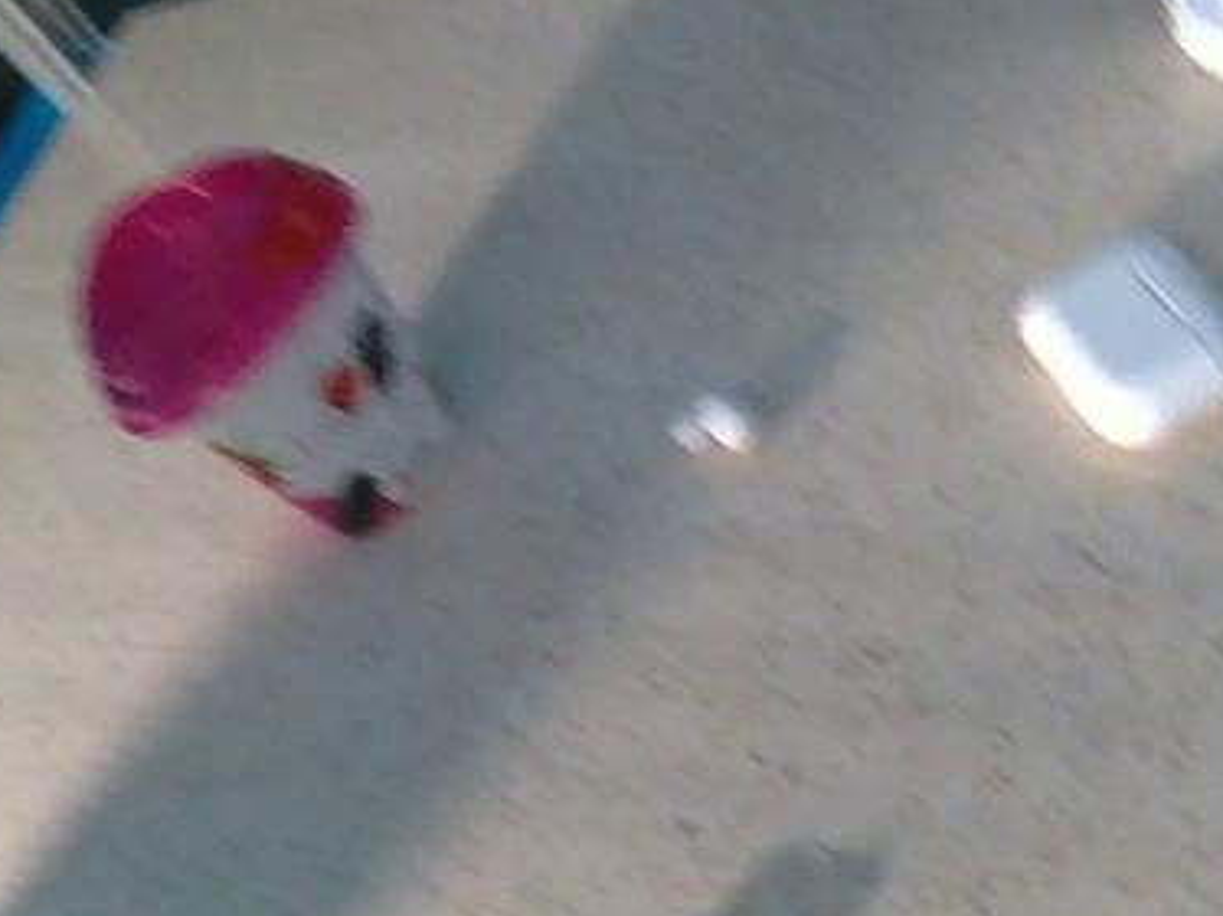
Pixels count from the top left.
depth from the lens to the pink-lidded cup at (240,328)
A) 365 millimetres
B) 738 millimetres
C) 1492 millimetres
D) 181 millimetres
A
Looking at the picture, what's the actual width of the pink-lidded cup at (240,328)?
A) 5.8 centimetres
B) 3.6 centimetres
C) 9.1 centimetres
C
